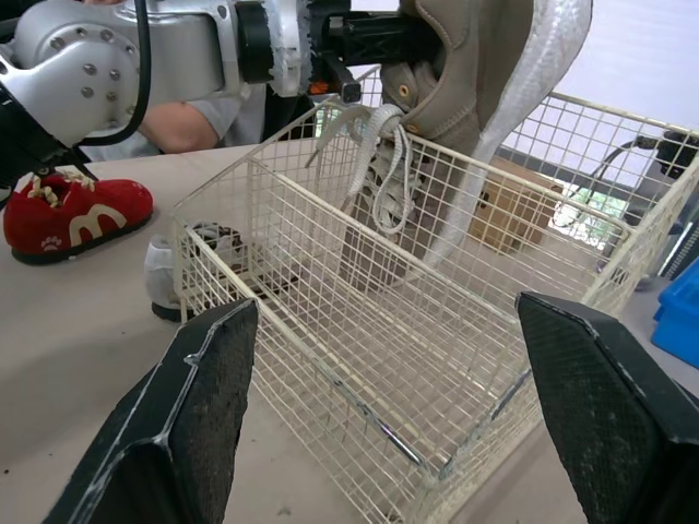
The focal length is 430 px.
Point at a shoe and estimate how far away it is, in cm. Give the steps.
Position in the image: (67, 213)
Opposite edges: (61, 173), (91, 248)
Apparent size = sqrt((91 - 61)**2 + (248 - 173)**2) = 81 px
Physical size ~ 7.7 cm
Depth = focal length * physical size / apparent size = 430 * 7.7 / 81 = 40.9 cm
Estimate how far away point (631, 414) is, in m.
0.06
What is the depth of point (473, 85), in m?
0.25
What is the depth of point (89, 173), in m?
0.42
